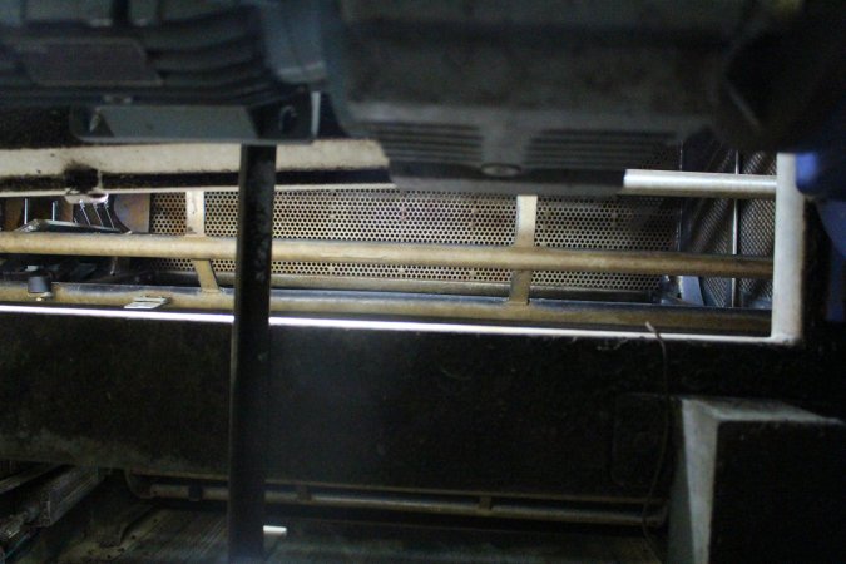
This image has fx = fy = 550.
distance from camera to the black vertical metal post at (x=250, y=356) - 82.5 cm.
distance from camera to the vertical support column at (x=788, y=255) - 90.7 cm.
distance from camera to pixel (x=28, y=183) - 98.2 cm.
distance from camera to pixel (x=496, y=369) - 91.2 cm.
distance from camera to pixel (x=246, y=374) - 82.7 cm.
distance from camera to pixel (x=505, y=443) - 91.9 cm.
